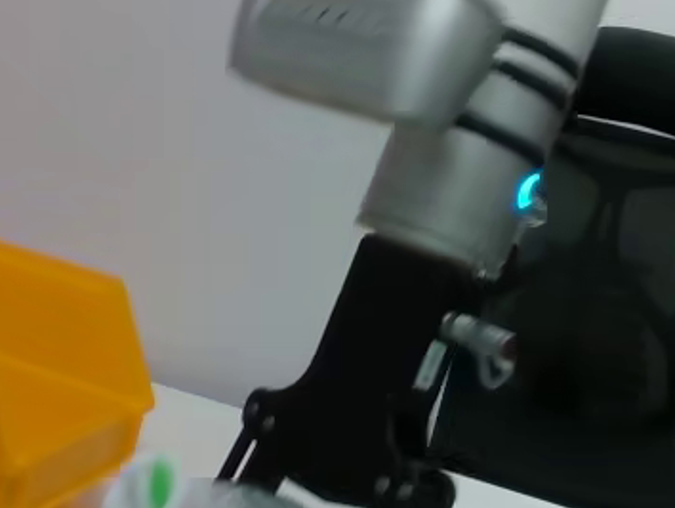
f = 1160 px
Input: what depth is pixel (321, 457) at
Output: 16.3 inches.
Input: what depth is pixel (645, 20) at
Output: 101.3 inches.
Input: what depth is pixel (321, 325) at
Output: 34.9 inches.
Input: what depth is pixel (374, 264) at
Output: 16.3 inches.
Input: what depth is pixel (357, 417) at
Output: 16.2 inches.
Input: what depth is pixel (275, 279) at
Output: 34.8 inches.
